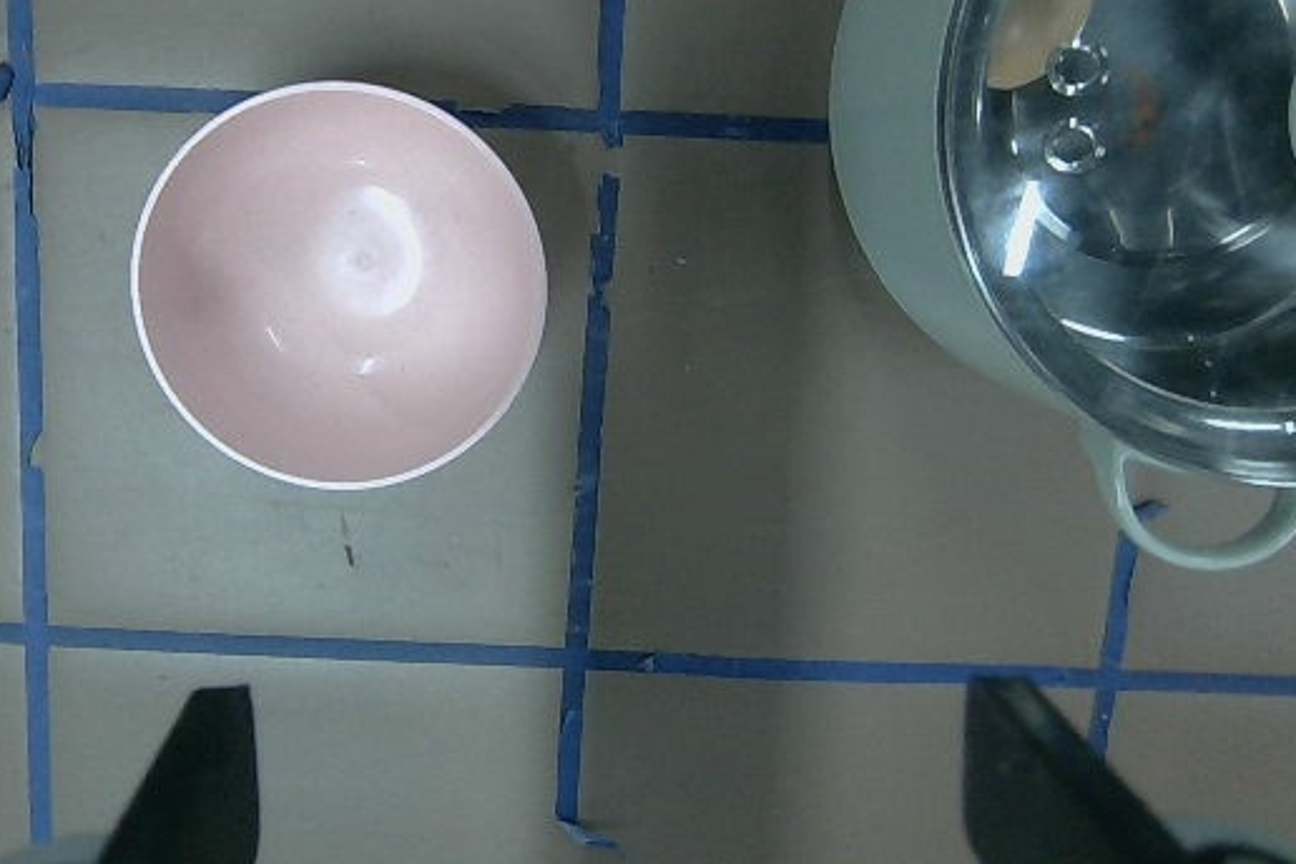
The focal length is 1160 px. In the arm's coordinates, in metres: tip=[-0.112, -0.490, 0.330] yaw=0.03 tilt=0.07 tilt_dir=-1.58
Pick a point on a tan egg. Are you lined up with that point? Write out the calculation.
Tan egg: pixel (1048, 1)
Spot straight below the gripper: (548, 325)
Offset right in the image ~ 0.171 m
Offset up in the image ~ 0.112 m
Image right, in the arm's axes = (cos(yaw), sin(yaw)) = (cos(0.03), sin(0.03)) = (1.000, 0.030)
Image up, in the arm's axes = (-sin(yaw), cos(yaw)) = (-0.030, 1.000)
Move = offset right * image right + offset up * image up = 0.171 * (1.000, 0.030) + 0.112 * (-0.030, 1.000) = (0.168, 0.117) m
Target = tip + move = (-0.112, -0.490) + (0.168, 0.117) = (0.056, -0.373) m
Distance to move = sqrt(0.168**2 + 0.117**2) = 0.205 m
Lined up (within 0.02 m)? 0.205 >= 0.02, so no
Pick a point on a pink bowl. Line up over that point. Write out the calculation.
Pink bowl: pixel (340, 280)
Spot straight below the gripper: (548, 325)
Offset right in the image ~ -0.084 m
Offset up in the image ~ 0.008 m
Image right, in the arm's axes = (cos(yaw), sin(yaw)) = (cos(0.03), sin(0.03)) = (1.000, 0.030)
Image up, in the arm's axes = (-sin(yaw), cos(yaw)) = (-0.030, 1.000)
Move = offset right * image right + offset up * image up = -0.084 * (1.000, 0.030) + 0.008 * (-0.030, 1.000) = (-0.084, 0.005) m
Target = tip + move = (-0.112, -0.490) + (-0.084, 0.005) = (-0.196, -0.485) m
Distance to move = sqrt((-0.084)**2 + 0.005**2) = 0.084 m
Lined up before moving (within 0.02 m)? 0.084 >= 0.02, so no
